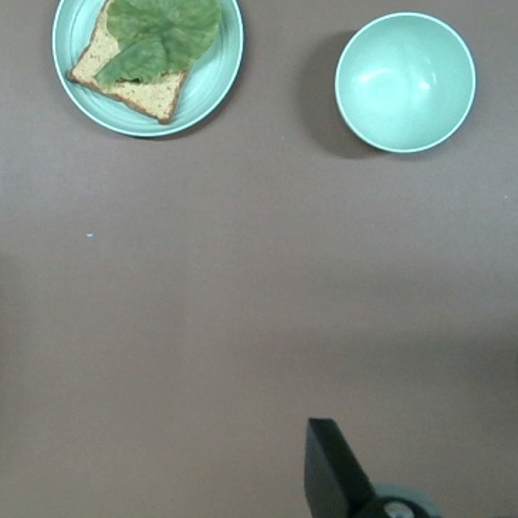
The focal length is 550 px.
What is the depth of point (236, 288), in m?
0.601
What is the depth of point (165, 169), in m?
0.598
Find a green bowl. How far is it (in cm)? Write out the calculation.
Position in the image: (406, 81)
Edge pixels: (335, 83), (474, 83)
Size in pixels = 474 - 335 = 139 px
Real size ≈ 13.7 cm
Depth = focal length * real size / size in pixels = 550 * 13.7 / 139 = 54.2 cm
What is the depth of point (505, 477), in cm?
59.7
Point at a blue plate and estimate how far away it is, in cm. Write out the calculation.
Position in the image: (210, 78)
Edge pixels: (53, 39), (243, 39)
Size in pixels = 243 - 53 = 190 px
Real size ≈ 20.1 cm
Depth = focal length * real size / size in pixels = 550 * 20.1 / 190 = 58.2 cm
